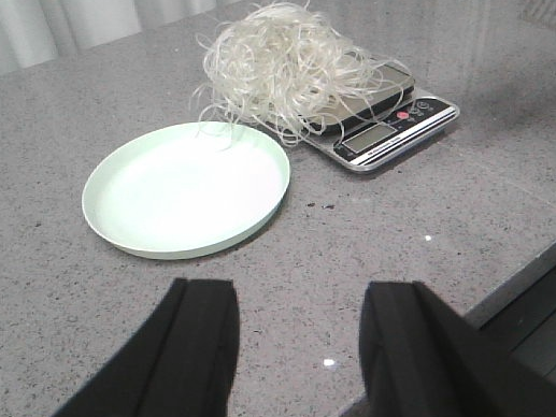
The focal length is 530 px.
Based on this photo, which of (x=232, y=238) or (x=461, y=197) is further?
(x=461, y=197)

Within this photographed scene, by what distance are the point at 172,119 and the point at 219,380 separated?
53.3 cm

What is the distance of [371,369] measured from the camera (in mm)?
103

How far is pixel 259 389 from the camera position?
33.9 centimetres

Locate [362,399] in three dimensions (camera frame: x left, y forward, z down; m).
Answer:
(-0.053, 0.330, 0.118)

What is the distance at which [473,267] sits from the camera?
1.300 ft

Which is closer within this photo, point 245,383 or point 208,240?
point 245,383

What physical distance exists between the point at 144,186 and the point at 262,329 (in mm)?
200

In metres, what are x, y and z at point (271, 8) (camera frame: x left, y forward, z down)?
(0.007, 0.545, -0.208)

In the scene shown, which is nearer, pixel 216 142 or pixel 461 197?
pixel 461 197

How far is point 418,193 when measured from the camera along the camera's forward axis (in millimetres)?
465

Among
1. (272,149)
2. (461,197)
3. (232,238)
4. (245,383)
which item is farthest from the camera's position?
(272,149)

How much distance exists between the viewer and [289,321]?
0.375 metres

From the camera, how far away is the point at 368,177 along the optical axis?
48.7 centimetres

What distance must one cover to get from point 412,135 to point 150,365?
44.6 centimetres

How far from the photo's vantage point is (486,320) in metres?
0.392

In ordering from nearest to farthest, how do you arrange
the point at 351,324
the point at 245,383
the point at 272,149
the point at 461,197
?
the point at 245,383, the point at 351,324, the point at 461,197, the point at 272,149

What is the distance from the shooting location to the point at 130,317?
392mm

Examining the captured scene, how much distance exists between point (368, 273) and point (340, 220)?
0.062m

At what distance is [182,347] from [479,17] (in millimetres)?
772

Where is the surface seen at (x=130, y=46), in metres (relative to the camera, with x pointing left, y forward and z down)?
(0.210, 0.762, -0.232)

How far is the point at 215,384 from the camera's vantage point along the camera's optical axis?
8.9 cm

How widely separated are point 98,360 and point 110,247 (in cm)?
10.8
